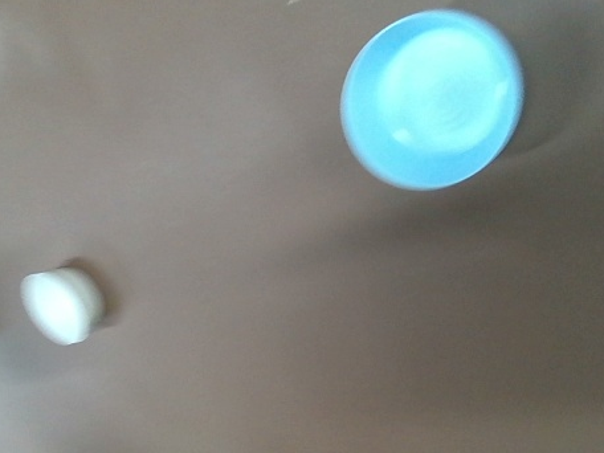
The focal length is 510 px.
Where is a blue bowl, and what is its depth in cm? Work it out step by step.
Location: (433, 88)
Endpoints: (342, 100), (522, 100)
Apparent size = 522 − 342 = 180 px
Actual size ≈ 12.5 cm
Depth = focal length × actual size / apparent size = 510 × 12.5 / 180 = 35.4 cm
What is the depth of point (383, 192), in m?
0.449
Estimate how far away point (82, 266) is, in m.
0.751
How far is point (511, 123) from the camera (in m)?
0.354
